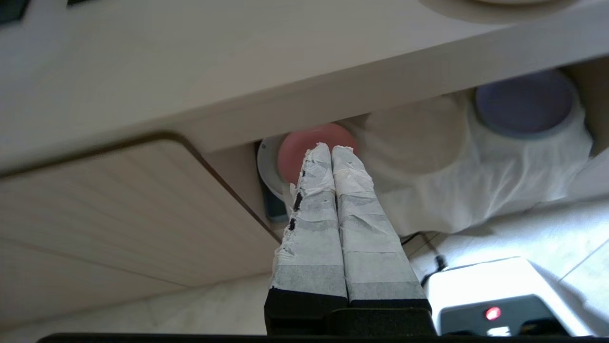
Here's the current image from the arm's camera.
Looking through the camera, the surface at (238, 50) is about 36.7 cm away.
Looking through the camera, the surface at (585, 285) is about 94.4 cm away.
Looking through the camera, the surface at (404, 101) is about 41.8 cm away.
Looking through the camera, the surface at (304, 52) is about 34.5 cm away.
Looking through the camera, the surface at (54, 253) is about 62.6 cm away.
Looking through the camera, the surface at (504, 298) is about 77.0 cm away.
